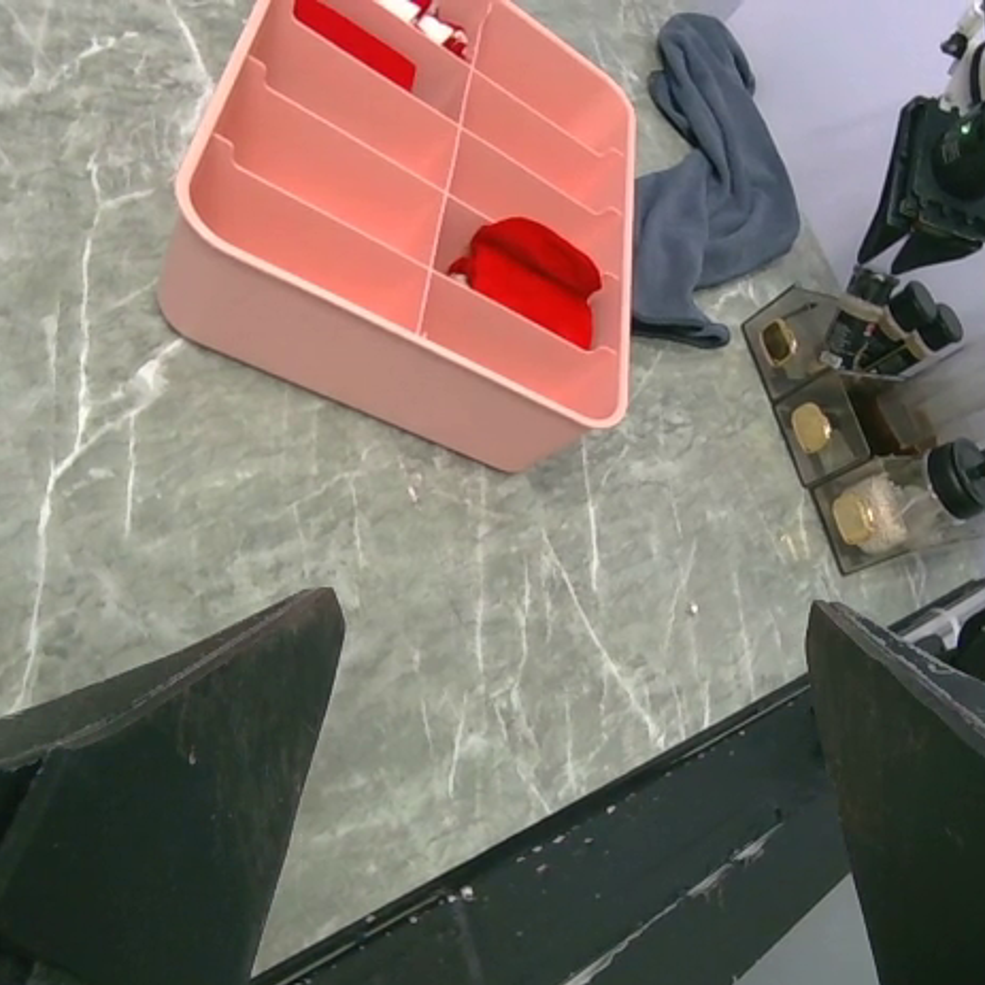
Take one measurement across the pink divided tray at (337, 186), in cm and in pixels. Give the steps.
Physical size ≈ 23.9 cm
Edge pixels: (207, 111), (629, 288)
Apparent size = √((629 - 207)² + (288 - 111)²) = 458 px
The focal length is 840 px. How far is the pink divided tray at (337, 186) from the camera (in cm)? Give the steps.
Distance = focal length × physical size / apparent size = 840 × 23.9 / 458 = 43.8 cm
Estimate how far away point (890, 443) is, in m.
0.735
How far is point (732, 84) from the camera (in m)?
0.858
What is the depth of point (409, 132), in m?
0.488
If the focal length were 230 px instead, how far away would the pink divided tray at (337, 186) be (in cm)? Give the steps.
Distance = focal length × physical size / apparent size = 230 × 23.9 / 458 = 12.0 cm
